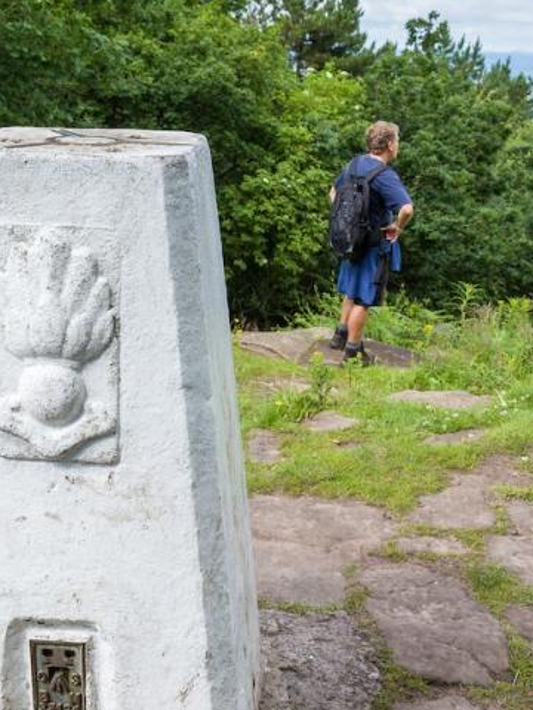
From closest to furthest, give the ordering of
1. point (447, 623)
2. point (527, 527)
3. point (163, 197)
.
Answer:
1. point (163, 197)
2. point (447, 623)
3. point (527, 527)

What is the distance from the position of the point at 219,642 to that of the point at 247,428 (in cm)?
270

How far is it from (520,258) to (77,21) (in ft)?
22.2

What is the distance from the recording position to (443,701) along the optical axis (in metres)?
2.45

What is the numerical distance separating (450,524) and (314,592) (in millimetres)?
752

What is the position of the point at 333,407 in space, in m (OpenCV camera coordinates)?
(0.33, 0.26, 4.75)

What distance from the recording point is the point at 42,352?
1630mm

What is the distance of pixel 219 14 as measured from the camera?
41.4 ft

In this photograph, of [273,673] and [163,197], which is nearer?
[163,197]

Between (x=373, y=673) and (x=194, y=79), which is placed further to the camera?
(x=194, y=79)

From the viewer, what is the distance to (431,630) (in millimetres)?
2783

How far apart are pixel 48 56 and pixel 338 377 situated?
3.98 meters

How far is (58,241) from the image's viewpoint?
5.26 feet

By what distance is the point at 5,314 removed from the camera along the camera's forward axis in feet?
5.35

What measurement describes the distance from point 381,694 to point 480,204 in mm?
11168

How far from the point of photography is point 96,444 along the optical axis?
5.51 ft

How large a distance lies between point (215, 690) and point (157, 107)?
9.88m

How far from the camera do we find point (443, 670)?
8.47 ft

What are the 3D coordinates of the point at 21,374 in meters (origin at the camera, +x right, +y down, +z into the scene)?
(-0.42, 0.03, 1.65)

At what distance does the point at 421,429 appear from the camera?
4378mm

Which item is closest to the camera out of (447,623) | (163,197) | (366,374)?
(163,197)

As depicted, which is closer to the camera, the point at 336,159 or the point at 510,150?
the point at 336,159

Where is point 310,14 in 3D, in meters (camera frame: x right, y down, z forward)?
(0.82, -6.50, 18.85)
